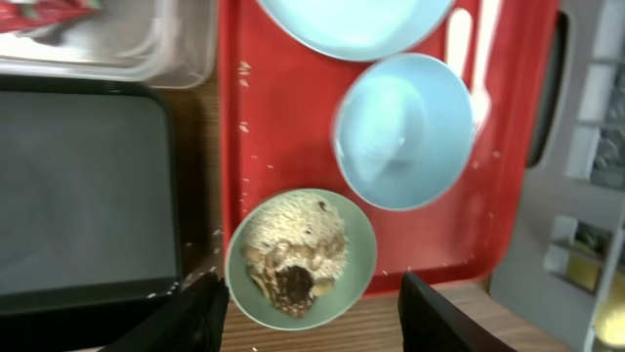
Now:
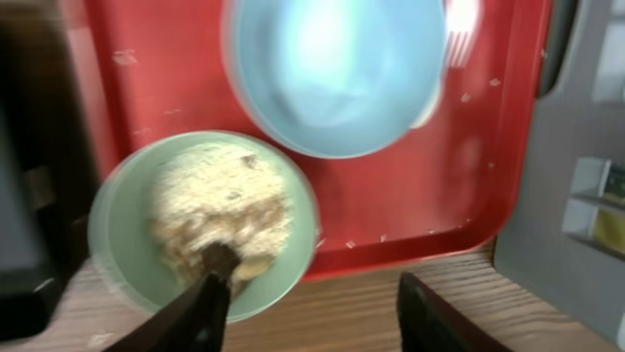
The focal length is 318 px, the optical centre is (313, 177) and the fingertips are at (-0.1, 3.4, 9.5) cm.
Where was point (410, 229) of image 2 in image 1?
[429, 262]
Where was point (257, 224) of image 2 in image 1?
[326, 253]
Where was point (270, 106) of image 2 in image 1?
[344, 167]
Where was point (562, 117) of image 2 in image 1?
[545, 184]
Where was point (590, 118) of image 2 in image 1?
[564, 187]
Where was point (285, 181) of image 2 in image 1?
[349, 222]
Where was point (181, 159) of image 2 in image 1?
[274, 202]
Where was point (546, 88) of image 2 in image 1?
[532, 160]
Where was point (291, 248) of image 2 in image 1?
[347, 273]
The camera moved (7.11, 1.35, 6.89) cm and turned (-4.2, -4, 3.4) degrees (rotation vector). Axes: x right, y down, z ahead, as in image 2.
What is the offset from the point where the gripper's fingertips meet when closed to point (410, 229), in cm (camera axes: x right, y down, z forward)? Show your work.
In image 1: (429, 262)
Lens distortion: small
With the camera's turn undone = (429, 262) rotated by (4.2, 4, -3.4) degrees = (457, 232)
Disparity in x = 457 - 410 = 47 px
Pixels from centre = 457 - 313 = 144 px
Depth = (focal length · move right - pixels from centre · move ahead) / disparity = (318 · 7.11 - 144 · 6.89) / 47 = (2260.98 - 992.16) / 47 = 1268.82 / 47 = 27.0 cm
Right of the camera = (x - centre x) · depth / focal length = (410 - 313) · 27.0 / 318 = 8.2 cm
Down from the camera = (y - centre y) · depth / focal length = (229 - 177) · 27.0 / 318 = 4.4 cm
Offset = (right, down, depth) - fingertips = (8.2, 4.4, 27.0) - (-0.1, 3.4, 9.5) = (8.3, 1.0, 17.5) cm
If I closed now, would that point be between the fingertips? no
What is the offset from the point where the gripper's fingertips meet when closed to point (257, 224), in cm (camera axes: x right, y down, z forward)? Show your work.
In image 1: (326, 253)
Lens distortion: small
With the camera's turn undone = (326, 253) rotated by (4.2, 4, -3.4) degrees = (352, 228)
Disparity in x = 352 - 257 = 95 px
Pixels from centre = 352 - 313 = 39 px
Depth = (focal length · move right - pixels from centre · move ahead) / disparity = (318 · 7.11 - 39 · 6.89) / 95 = (2260.98 - 268.71) / 95 = 1992.27 / 95 = 21.0 cm
Right of the camera = (x - centre x) · depth / focal length = (257 - 313) · 21.0 / 318 = -3.7 cm
Down from the camera = (y - centre y) · depth / focal length = (224 - 177) · 21.0 / 318 = 3.1 cm
Offset = (right, down, depth) - fingertips = (-3.7, 3.1, 21.0) - (-0.1, 3.4, 9.5) = (-3.6, -0.3, 11.5) cm
If I closed now, would that point be between the fingertips? no
